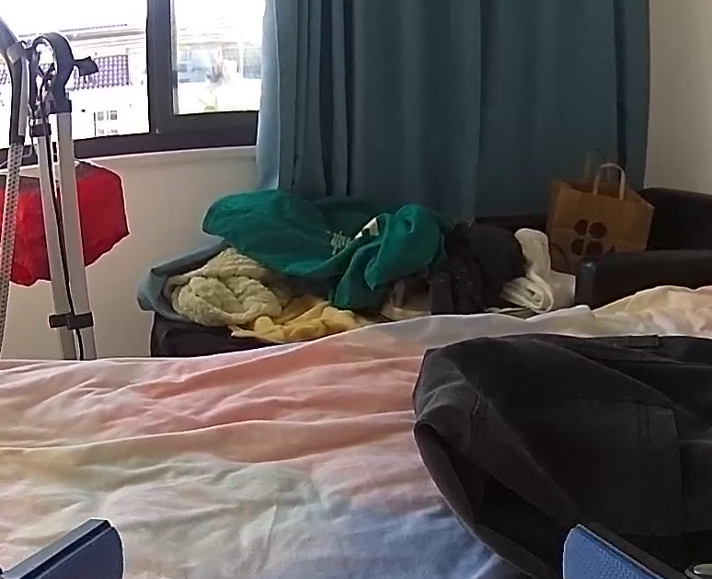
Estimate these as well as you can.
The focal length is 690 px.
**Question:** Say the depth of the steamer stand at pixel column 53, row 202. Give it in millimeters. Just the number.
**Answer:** 1313

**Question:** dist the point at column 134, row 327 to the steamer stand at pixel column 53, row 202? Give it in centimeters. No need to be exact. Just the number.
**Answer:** 62

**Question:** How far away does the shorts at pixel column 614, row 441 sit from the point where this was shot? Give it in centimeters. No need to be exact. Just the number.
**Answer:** 42

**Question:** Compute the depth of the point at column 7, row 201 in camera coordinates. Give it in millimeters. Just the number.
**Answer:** 1215

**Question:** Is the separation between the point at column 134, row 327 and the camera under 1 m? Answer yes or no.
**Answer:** No

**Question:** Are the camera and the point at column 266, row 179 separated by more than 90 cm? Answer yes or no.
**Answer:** Yes

